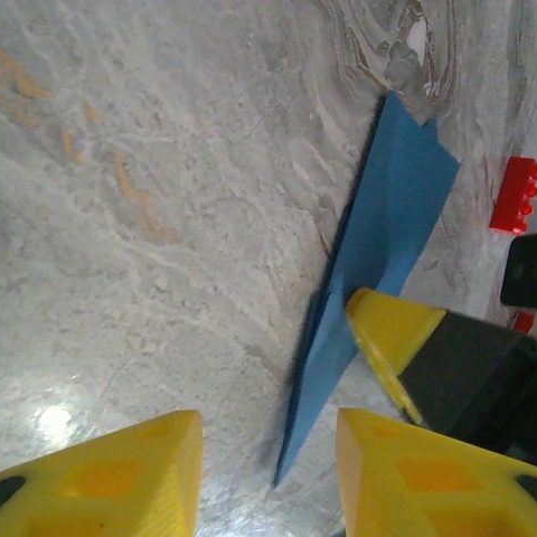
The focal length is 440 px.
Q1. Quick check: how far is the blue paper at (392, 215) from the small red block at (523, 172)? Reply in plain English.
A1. That's roughly 21cm.

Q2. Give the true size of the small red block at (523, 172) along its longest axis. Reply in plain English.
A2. Looks like 6cm.

